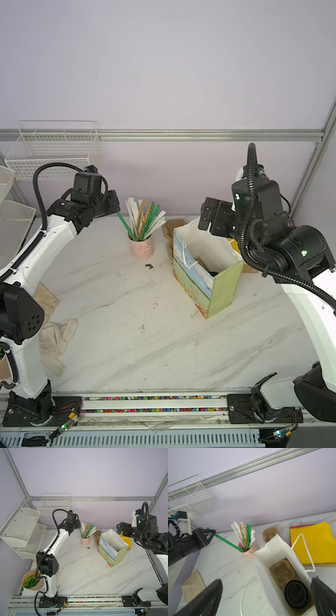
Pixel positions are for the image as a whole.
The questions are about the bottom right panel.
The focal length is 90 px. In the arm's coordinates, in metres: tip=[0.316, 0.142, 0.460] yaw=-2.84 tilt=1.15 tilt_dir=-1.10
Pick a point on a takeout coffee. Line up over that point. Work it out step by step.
Takeout coffee: pixel (297, 593)
Going straight down, the gripper lands at: (295, 599)
Gap right in the picture: about 0.009 m
Gap up in the picture: about 0.016 m
Picture right, in the arm's axes = (cos(yaw), sin(yaw)) = (cos(-2.84), sin(-2.84)) = (-0.955, -0.297)
Picture up, in the arm's axes = (-sin(yaw), cos(yaw)) = (0.297, -0.955)
Move = gap right * picture right + gap up * picture up = 0.009 * (-0.955, -0.297) + 0.016 * (0.297, -0.955) = (-0.004, -0.018) m
Target = tip + move = (0.316, 0.142) + (-0.004, -0.018) = (0.312, 0.124) m
Distance to move = sqrt((-0.004)^2 + (-0.018)^2) = 0.018 m
Lined up before moving (within 0.02 m)? 0.018 < 0.02, so yes
